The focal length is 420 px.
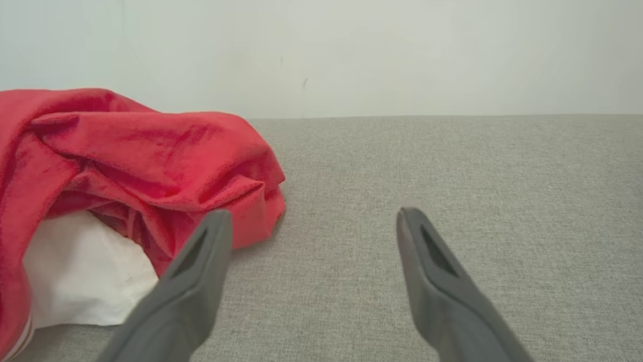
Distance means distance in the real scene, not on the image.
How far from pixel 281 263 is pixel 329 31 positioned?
1.463 feet

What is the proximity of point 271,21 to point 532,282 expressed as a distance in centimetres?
52.4

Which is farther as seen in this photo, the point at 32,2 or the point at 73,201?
the point at 32,2

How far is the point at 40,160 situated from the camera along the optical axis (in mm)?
208

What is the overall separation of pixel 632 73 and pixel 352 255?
55.3 centimetres

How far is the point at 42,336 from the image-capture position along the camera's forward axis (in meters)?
0.228

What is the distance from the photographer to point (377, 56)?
24.15 inches

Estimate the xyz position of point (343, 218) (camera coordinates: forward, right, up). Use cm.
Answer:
(29.0, 1.6, -2.6)

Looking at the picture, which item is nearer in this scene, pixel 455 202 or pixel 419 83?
pixel 455 202

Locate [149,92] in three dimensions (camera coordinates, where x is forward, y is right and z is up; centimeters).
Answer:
(69.8, -28.5, 14.7)

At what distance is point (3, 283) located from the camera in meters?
0.193

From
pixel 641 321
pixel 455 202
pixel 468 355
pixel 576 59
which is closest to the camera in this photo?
pixel 468 355

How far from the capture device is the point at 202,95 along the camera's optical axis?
2.254 ft

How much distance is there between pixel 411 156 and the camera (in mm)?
365

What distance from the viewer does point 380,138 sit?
0.409 m

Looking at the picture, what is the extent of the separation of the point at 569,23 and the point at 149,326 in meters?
0.648

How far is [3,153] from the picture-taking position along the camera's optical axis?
0.201 m

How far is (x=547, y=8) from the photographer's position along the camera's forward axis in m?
0.550

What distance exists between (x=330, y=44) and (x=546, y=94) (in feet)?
1.061

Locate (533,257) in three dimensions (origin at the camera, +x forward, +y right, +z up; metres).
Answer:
(0.243, 0.129, -0.047)

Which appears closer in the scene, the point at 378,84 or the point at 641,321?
the point at 641,321

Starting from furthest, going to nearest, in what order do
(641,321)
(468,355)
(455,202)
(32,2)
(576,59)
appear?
1. (32,2)
2. (576,59)
3. (455,202)
4. (641,321)
5. (468,355)

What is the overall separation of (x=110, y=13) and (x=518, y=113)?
0.640 meters
